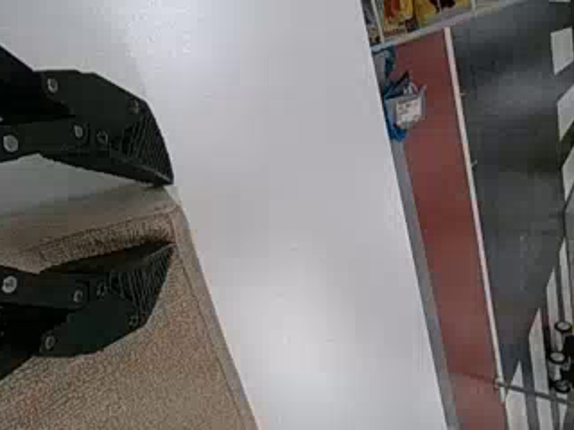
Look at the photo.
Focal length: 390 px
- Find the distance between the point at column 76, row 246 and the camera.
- 163 mm from the camera.
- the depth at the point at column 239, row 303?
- The depth is 241 mm.
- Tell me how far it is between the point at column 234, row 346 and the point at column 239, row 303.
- Best guess: 26 mm.
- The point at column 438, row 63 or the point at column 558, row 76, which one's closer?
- The point at column 438, row 63 sits closer.
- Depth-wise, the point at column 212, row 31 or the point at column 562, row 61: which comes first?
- the point at column 212, row 31
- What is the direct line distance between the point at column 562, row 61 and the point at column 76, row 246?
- I get 7001 mm.
